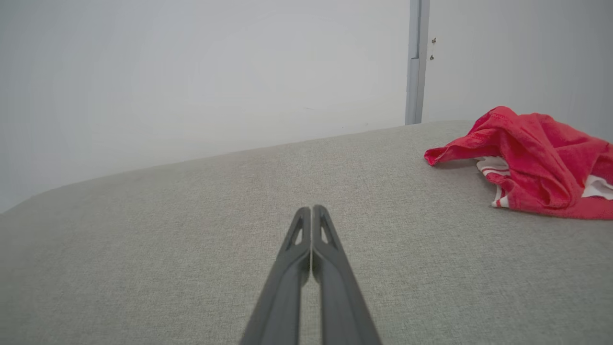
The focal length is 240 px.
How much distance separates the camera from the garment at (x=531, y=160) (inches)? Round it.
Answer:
9in
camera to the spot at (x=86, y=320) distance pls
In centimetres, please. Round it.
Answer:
21cm
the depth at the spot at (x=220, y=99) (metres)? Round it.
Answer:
0.61m
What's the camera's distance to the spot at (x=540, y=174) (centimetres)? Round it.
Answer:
23cm
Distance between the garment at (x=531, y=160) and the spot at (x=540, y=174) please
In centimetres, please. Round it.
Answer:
2cm
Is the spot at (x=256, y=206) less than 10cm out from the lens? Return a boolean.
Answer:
false
